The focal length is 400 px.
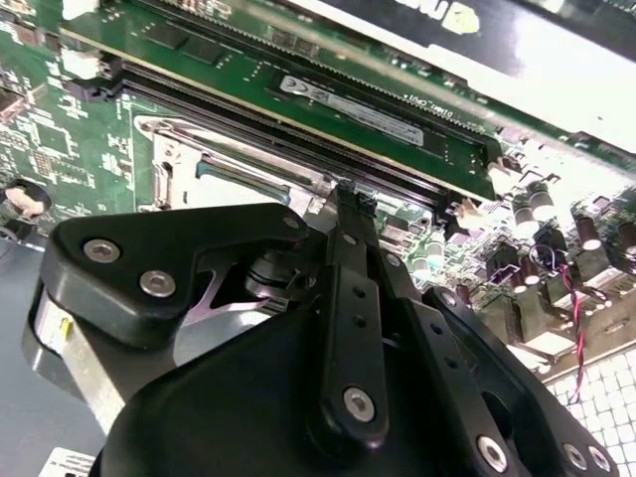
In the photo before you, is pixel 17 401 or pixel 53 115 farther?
pixel 17 401

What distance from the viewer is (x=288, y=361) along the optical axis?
7.3 cm

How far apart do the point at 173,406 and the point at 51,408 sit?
18.9 cm

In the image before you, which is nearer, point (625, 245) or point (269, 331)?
point (269, 331)

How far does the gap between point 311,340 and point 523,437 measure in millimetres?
51

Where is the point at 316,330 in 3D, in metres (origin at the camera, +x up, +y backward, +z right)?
(-0.019, -0.082, 0.000)

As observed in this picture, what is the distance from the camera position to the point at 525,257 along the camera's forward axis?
6.85 inches

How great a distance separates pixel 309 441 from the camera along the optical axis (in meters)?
0.06

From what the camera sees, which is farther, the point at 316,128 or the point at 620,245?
the point at 620,245

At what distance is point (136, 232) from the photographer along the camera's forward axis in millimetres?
80

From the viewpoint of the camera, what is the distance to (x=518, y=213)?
15.9cm

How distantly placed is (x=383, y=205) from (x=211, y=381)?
124 mm

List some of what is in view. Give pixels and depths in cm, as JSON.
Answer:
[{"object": "memory stick", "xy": [328, 99], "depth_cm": 12.2}]

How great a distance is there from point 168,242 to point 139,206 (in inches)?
5.33

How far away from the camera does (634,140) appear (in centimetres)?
6.0

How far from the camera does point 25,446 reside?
0.18 m

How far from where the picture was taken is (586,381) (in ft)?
0.54

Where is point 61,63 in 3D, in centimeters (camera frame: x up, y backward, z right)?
(6.7, -15.1, -9.9)
